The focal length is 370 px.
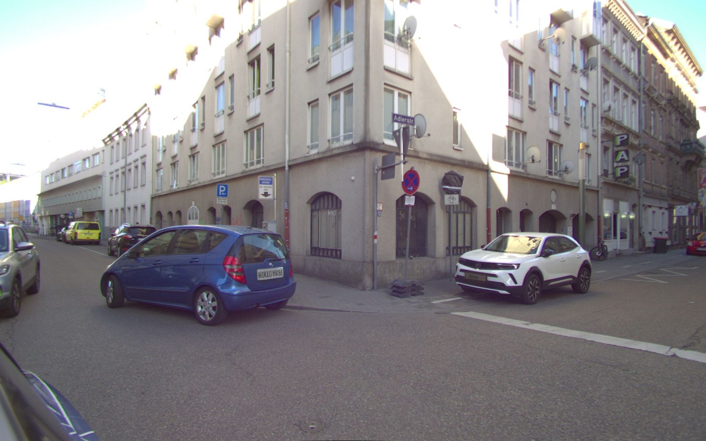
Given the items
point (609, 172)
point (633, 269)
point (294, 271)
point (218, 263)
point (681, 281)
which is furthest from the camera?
point (609, 172)

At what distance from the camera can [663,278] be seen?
42.0 ft

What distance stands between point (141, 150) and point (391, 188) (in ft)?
83.0

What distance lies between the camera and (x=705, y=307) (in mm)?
7610

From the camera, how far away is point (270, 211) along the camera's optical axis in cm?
1251

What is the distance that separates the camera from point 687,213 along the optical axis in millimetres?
28978

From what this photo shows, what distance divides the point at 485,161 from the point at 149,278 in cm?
1069

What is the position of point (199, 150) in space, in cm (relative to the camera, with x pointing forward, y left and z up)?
(1841, 741, 333)

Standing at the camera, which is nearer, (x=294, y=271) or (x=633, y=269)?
(x=294, y=271)

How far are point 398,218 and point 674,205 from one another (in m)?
31.1

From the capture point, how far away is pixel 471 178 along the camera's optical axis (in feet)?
39.5

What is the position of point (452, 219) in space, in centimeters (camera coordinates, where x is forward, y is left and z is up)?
(1168, -334, -1)

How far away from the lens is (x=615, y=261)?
18.9 m

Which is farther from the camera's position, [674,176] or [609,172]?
[674,176]

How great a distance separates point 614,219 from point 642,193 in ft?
17.3

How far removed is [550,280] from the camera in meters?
8.38

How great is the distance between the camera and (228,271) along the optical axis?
5504mm

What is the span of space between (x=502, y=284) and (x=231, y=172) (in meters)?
11.6

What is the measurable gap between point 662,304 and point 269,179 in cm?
1077

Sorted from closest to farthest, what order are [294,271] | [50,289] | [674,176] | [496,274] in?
[294,271] < [496,274] < [50,289] < [674,176]

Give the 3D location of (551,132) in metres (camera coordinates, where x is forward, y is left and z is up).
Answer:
(15.78, -8.75, 3.61)

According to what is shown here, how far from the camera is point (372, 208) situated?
9.31 m

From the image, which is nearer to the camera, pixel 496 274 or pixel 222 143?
pixel 496 274
